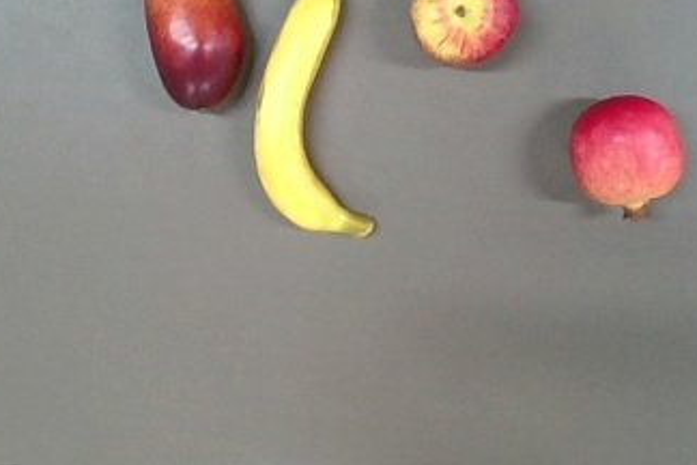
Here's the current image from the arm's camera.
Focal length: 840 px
<question>Counting items across the picture from one side, which side, left or right, should you count from for the pomegranate to be counted after the banana?</question>
<answer>left</answer>
<question>If the pomegranate should be pushed toward the banana, do the fingers go on its right or left side in the camera image?</question>
<answer>right</answer>
